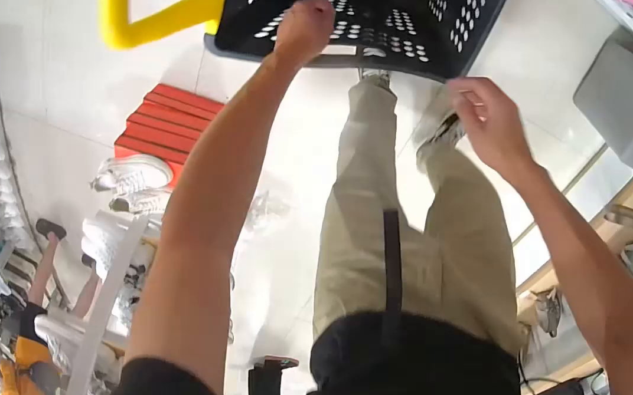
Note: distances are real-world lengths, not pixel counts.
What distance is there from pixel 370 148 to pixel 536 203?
1.241 ft

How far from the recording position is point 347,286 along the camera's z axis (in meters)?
0.520

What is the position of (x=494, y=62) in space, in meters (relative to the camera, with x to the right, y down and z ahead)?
(0.633, -0.505, 1.144)

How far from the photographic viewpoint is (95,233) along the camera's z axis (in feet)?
3.390

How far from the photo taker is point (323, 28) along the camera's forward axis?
0.471 meters

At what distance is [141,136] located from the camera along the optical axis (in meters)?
1.014

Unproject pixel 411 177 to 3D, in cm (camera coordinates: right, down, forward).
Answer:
(29.8, -6.4, 111.5)

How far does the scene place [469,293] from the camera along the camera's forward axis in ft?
1.721

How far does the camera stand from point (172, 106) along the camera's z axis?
115.3 centimetres

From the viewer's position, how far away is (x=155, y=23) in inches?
12.63

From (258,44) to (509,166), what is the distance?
0.430m

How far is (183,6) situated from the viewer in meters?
0.357

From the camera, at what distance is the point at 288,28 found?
43.9cm

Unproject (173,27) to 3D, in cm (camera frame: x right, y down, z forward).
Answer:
(-17.4, -19.3, 36.2)
